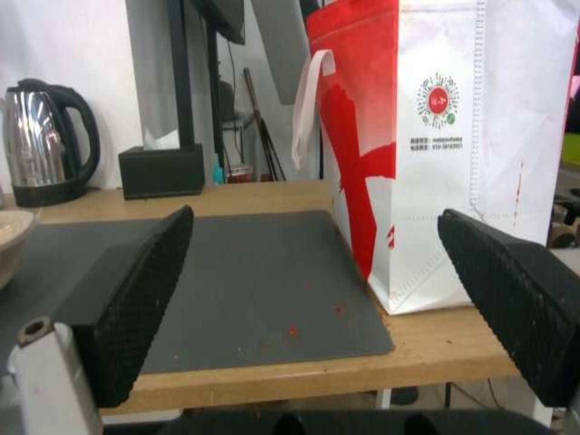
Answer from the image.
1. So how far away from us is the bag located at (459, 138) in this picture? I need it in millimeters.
318
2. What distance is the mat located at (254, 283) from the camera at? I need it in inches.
17.1
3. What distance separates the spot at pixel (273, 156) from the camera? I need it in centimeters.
303.4
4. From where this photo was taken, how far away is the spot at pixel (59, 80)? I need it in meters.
0.815
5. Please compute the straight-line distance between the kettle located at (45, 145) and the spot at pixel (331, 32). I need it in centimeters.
77.2
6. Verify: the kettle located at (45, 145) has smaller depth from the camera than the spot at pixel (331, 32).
No
